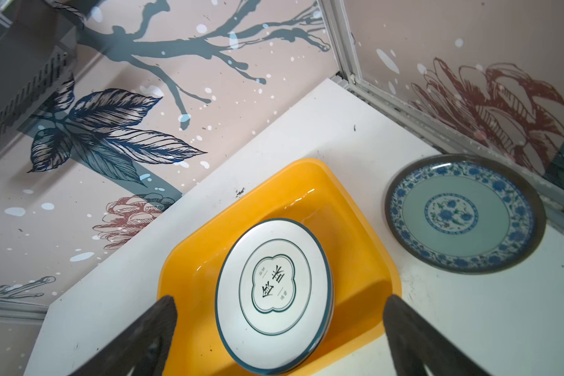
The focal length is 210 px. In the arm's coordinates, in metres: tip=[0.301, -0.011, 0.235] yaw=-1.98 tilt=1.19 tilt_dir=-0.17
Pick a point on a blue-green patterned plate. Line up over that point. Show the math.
Blue-green patterned plate: pixel (462, 214)
Where the gripper would land: (362, 335)
Gap right in the image ≈ 0.136 m
Gap up in the image ≈ 0.120 m
Image right, in the arm's axes = (cos(yaw), sin(yaw)) = (cos(-1.98), sin(-1.98)) = (-0.398, -0.917)
Image up, in the arm's axes = (-sin(yaw), cos(yaw)) = (0.917, -0.398)
Move = gap right × image right + gap up × image up = 0.136 × (-0.398, -0.917) + 0.120 × (0.917, -0.398) = (0.056, -0.172) m
Goal = tip + move = (0.301, -0.011) + (0.056, -0.172) = (0.357, -0.183) m
Distance to move = √(0.056² + (-0.172)²) = 0.181 m
Lined up already (within 0.02 m)? 0.181 ≥ 0.02, so no
